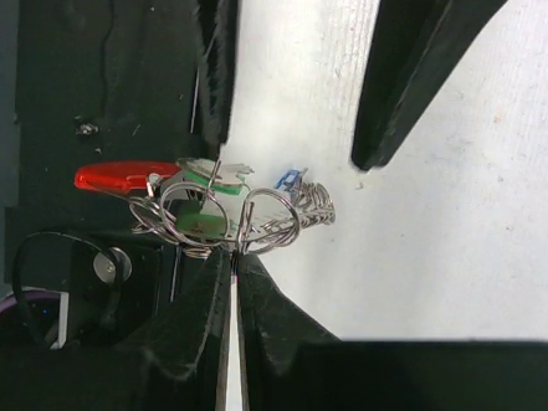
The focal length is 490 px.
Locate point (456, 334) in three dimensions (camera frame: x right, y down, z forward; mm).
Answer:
(144, 102, 395)

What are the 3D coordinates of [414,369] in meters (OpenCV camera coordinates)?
(0.009, 0.011, 0.034)

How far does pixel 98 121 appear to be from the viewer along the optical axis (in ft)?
1.170

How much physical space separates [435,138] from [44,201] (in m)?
0.299

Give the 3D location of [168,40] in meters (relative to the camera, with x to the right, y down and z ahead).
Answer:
(-0.076, -0.119, 0.345)

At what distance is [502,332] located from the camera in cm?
39.5

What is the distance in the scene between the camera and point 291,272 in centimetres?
38.4

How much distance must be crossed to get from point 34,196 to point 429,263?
31.0cm

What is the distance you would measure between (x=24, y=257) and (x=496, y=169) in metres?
0.368

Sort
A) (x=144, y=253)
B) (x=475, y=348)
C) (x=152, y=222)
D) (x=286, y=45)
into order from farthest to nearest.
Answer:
(x=144, y=253) > (x=286, y=45) > (x=152, y=222) > (x=475, y=348)

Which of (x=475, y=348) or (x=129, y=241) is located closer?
(x=475, y=348)

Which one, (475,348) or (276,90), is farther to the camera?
(276,90)

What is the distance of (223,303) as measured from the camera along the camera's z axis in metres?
0.108

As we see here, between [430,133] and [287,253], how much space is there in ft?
0.451

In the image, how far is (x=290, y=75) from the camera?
0.351m

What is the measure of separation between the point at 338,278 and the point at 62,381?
0.362 meters

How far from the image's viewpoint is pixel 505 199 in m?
0.371

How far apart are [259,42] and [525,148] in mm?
206

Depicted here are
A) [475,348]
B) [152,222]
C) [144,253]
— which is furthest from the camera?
[144,253]

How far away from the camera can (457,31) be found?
0.273 feet

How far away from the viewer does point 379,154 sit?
108 millimetres

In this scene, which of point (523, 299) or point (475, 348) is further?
point (523, 299)

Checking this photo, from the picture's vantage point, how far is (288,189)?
362 mm
